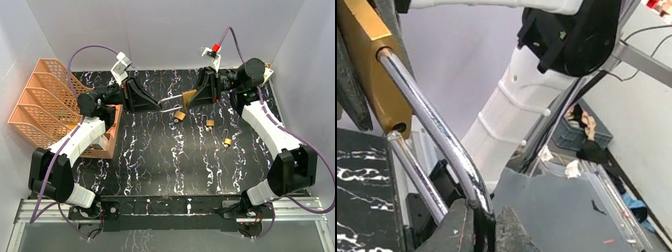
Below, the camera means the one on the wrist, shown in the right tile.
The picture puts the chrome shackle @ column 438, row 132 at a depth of 143 millimeters.
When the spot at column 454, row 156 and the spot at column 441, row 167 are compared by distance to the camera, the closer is the spot at column 454, row 156.
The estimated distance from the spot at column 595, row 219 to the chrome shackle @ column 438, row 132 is 867 millimeters.
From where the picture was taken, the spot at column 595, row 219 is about 959 millimeters away.
